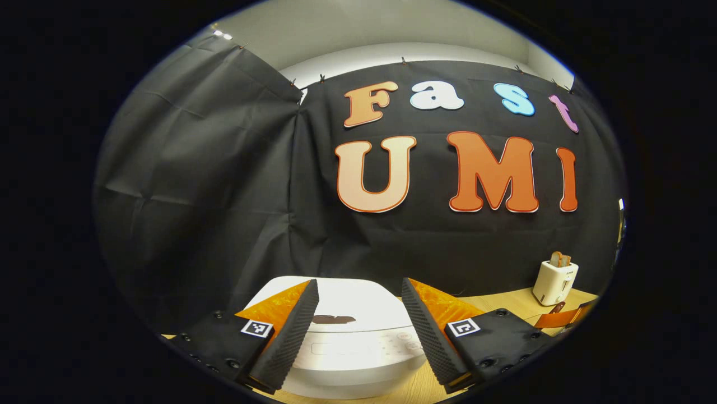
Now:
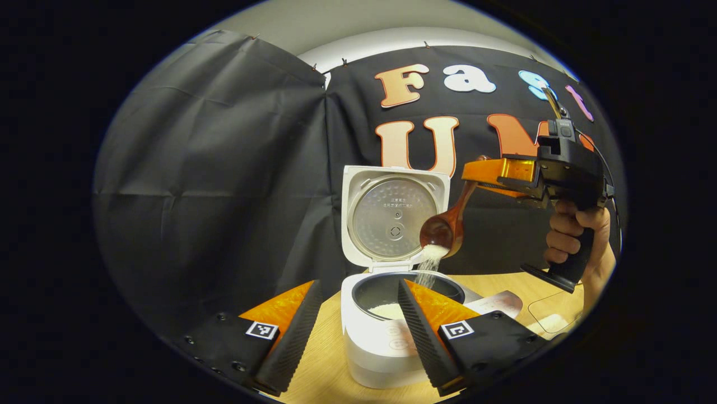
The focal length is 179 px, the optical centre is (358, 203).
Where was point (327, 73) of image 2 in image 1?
[304, 89]
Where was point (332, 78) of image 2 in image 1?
[307, 95]
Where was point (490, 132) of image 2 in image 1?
[449, 151]
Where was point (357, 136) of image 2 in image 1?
[319, 154]
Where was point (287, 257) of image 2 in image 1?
[241, 269]
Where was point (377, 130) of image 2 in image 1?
[337, 150]
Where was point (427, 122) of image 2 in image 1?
[384, 142]
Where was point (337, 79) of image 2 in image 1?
[311, 96]
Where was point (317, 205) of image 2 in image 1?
[275, 221]
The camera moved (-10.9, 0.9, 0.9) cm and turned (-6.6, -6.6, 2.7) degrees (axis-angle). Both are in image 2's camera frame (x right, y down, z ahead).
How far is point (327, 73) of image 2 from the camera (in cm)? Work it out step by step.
In image 1: (304, 89)
Lens distortion: too large to triangulate
Depth ≈ 96.5 cm
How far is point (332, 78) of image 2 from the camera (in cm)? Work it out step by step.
In image 1: (307, 95)
Lens distortion: too large to triangulate
Depth ≈ 93.1 cm
